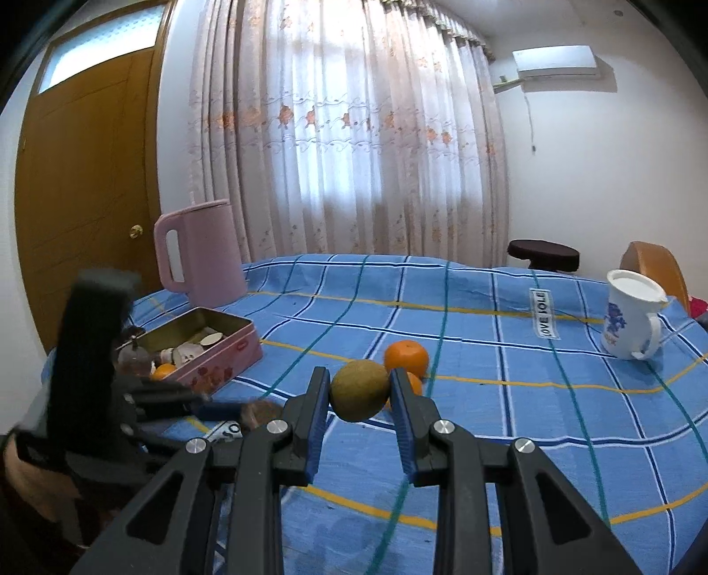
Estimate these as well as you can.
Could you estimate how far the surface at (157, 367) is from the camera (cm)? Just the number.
25.2
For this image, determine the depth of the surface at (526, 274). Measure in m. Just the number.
0.378
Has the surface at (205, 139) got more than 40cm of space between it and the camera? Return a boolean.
true
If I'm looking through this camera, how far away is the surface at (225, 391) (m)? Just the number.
0.263
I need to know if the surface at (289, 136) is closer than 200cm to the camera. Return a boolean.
true
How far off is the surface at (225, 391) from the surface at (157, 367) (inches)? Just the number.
3.7
